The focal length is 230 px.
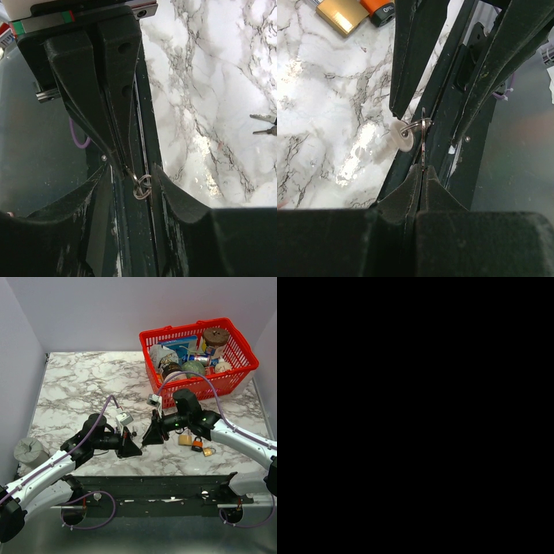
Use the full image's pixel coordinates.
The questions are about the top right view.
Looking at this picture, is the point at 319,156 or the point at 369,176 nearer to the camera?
the point at 319,156

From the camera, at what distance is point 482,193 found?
0.394m

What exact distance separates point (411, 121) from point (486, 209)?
20.7cm

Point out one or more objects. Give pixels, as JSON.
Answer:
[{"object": "pale round tag", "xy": [400, 136]}, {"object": "thin metal key", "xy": [423, 147]}]

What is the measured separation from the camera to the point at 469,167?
1.277ft

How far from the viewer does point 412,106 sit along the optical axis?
0.353 m

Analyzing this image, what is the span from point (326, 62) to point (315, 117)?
74 millimetres

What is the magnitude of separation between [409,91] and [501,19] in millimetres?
51

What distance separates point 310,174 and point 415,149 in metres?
0.145

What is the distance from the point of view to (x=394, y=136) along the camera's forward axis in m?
0.318

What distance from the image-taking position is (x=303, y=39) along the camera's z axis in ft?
0.921

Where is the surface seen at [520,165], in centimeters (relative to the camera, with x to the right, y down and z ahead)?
(23.2, 6.1, 48.2)

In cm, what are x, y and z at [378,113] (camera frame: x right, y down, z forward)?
(-5.0, -3.4, 31.6)

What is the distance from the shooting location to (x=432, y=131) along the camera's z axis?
0.366m

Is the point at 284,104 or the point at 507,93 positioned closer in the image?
the point at 284,104

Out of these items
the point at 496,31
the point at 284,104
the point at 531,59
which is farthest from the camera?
the point at 531,59

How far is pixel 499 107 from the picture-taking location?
0.481 m

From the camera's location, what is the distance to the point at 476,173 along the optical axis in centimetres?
39.8
